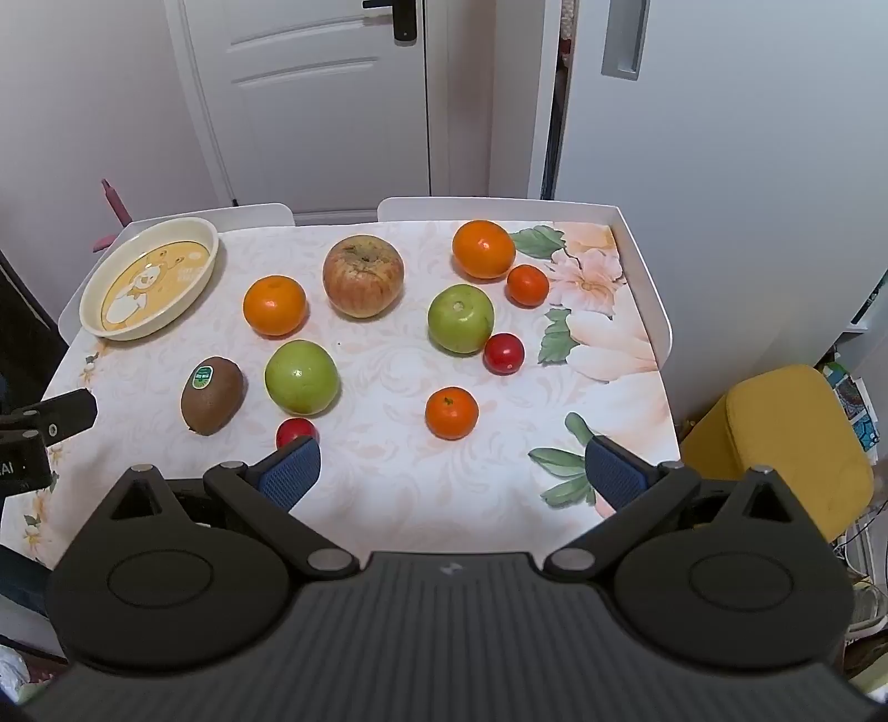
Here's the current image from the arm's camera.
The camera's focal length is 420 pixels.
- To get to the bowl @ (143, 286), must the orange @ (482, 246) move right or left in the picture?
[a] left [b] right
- [a] left
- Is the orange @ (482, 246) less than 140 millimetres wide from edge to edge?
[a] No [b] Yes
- [b] Yes
